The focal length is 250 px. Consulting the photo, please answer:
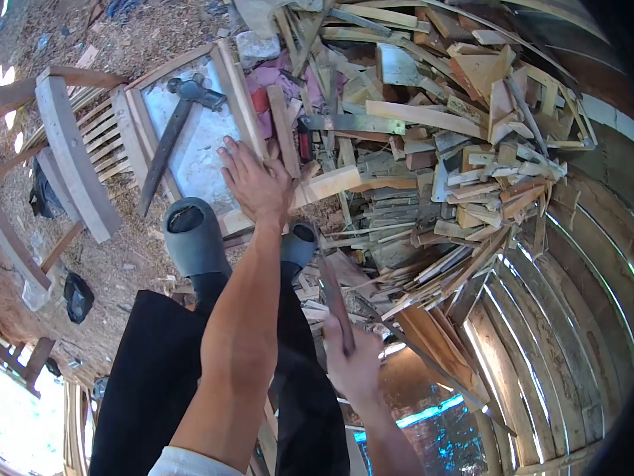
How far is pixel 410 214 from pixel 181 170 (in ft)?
2.01

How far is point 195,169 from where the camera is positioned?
397mm

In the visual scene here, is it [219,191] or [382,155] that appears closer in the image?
[219,191]

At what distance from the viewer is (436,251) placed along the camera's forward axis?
0.80 m

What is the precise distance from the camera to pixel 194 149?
378 millimetres

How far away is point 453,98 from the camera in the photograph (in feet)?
1.24

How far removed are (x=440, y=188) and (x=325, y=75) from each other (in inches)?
15.10

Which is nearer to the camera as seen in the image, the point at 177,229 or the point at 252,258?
the point at 252,258

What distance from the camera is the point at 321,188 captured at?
1.364ft

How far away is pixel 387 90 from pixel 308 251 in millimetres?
544

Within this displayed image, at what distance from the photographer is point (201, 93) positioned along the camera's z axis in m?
0.31

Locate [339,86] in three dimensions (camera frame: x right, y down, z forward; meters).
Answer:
(0.067, -0.386, 0.538)

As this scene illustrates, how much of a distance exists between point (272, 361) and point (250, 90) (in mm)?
597

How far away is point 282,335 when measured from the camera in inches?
24.86

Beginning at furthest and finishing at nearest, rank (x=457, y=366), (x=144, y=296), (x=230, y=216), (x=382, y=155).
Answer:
(x=457, y=366) > (x=382, y=155) > (x=230, y=216) > (x=144, y=296)

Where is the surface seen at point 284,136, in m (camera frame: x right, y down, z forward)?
(-0.080, -0.262, 0.587)

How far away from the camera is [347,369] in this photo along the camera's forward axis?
250 mm

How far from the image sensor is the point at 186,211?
0.36m

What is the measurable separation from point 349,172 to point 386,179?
242 millimetres

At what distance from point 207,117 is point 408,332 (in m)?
1.11

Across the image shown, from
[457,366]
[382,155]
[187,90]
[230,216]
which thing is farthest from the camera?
[457,366]

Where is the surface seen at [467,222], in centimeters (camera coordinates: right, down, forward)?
(36.1, -3.6, 50.1)

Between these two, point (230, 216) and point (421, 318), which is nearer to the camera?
point (230, 216)
